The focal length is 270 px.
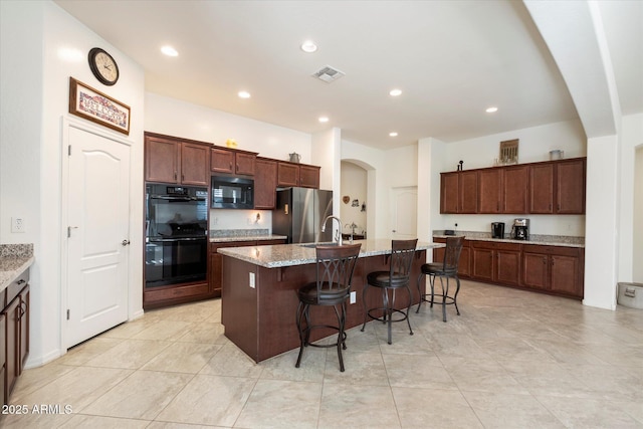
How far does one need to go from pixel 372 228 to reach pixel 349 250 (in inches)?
194

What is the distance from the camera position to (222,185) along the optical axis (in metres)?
4.31

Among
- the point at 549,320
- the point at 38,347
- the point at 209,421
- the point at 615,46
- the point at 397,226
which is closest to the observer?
the point at 209,421

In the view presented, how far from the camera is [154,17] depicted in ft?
7.95

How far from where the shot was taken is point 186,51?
9.59ft

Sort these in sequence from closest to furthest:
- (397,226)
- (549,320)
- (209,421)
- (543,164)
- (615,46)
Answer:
(209,421) < (615,46) < (549,320) < (543,164) < (397,226)

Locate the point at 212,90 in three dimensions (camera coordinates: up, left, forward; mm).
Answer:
(1748, 1542, 3848)

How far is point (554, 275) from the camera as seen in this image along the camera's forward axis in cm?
447

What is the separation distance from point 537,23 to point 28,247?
439cm

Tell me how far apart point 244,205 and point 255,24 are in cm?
270

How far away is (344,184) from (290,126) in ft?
10.7

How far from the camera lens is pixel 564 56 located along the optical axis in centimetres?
242

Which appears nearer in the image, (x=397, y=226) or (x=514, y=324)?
(x=514, y=324)

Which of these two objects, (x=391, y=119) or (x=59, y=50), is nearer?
(x=59, y=50)

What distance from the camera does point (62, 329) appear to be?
241 centimetres

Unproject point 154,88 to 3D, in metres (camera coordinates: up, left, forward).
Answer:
(1.78, 2.37, 3.86)

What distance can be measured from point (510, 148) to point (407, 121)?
2.27m

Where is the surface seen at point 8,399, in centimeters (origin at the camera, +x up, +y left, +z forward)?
(-116, 196, 170)

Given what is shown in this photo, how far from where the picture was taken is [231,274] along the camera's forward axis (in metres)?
2.72

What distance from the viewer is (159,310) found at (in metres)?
3.58

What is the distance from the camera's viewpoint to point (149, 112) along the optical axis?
3986mm

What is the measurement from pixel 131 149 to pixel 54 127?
83 centimetres

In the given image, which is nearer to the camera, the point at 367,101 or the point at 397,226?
the point at 367,101
